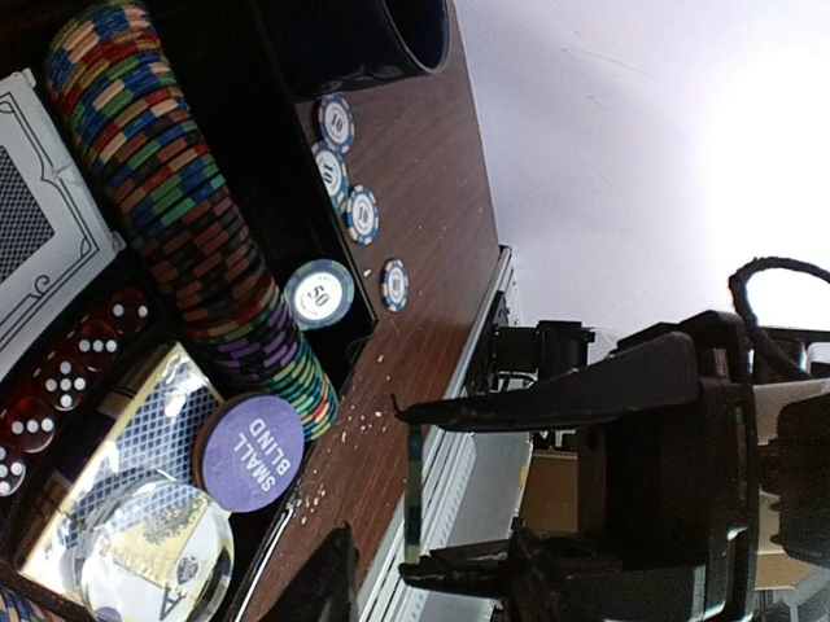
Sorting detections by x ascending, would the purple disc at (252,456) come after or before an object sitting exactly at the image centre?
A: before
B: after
A
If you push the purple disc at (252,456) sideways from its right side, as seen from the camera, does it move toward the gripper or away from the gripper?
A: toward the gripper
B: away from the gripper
B
